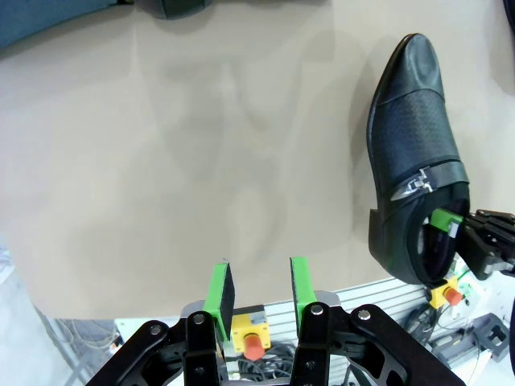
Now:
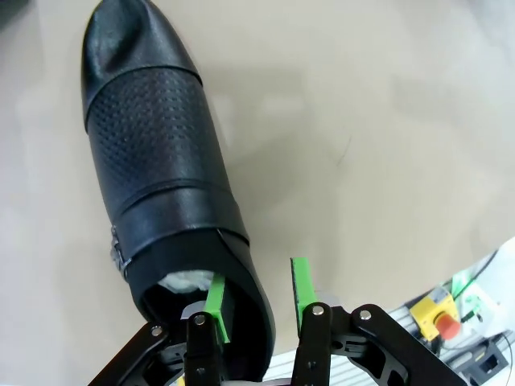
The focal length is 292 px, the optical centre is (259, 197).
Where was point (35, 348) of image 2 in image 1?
[197, 270]
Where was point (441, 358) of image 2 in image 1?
[432, 334]
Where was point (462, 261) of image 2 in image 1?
hidden
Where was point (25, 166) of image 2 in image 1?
[294, 113]
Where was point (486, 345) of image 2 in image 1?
[462, 334]
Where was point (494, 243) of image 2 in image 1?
hidden
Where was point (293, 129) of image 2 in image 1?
hidden
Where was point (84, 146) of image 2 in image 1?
[346, 118]
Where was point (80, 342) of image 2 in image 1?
[261, 261]
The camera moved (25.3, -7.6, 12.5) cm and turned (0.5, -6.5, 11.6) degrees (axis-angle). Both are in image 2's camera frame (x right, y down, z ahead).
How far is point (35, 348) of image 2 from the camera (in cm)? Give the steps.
Match in image 1: (197, 270)
Lens distortion: too large to triangulate
Depth by eye ≈ 24.3 cm
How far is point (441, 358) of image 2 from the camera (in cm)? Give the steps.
Match in image 1: (432, 334)
Lens distortion: too large to triangulate
Depth by eye ≈ 52.0 cm
